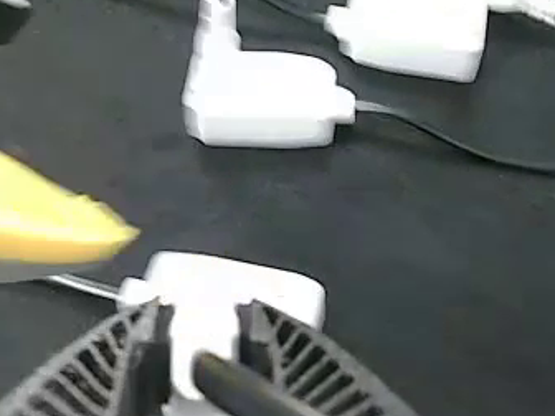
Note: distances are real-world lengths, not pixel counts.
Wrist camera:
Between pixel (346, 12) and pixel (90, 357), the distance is 8 inches.
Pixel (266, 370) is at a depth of 4 inches.
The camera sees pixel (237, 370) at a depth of 4 inches.
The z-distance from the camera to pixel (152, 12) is 12 inches.
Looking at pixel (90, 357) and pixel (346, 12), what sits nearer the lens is pixel (90, 357).
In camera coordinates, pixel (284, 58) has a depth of 11 inches.
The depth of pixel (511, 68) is 11 inches.
